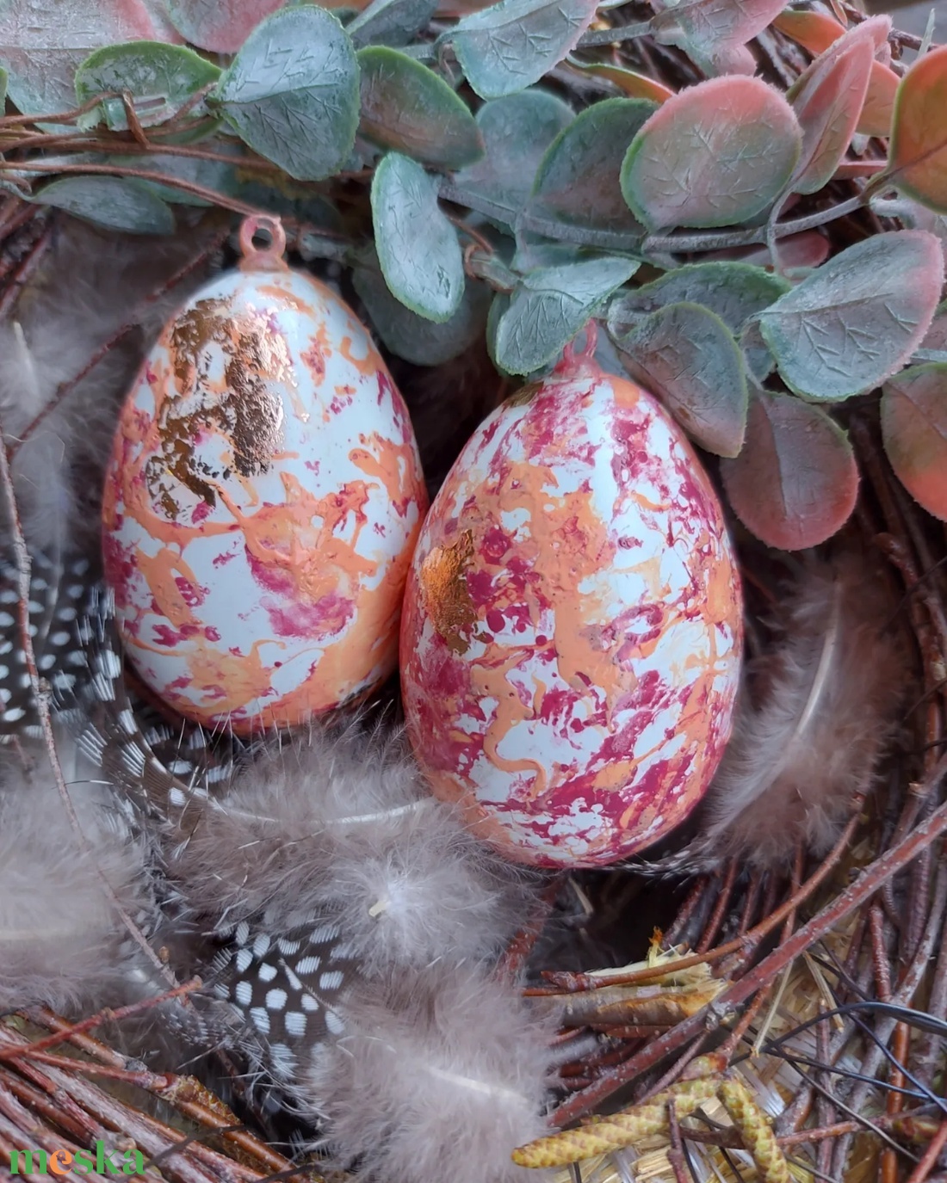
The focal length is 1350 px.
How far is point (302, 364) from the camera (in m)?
0.170
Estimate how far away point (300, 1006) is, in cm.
17.3
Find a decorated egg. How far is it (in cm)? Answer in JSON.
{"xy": [572, 625], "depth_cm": 16.4}
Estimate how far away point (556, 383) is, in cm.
17.1
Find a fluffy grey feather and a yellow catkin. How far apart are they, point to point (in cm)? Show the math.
Fluffy grey feather: at (349, 855), depth ~ 17.5 cm
Yellow catkin: at (615, 1126), depth ~ 15.2 cm
Difference in the image plane ~ 4.1 cm
Depth difference = 17.5 - 15.2 = 2.3 cm
Distance = sqrt(difference in the image plane**2 + depth difference**2) = sqrt(4.1**2 + 2.3**2) = 4.7 cm
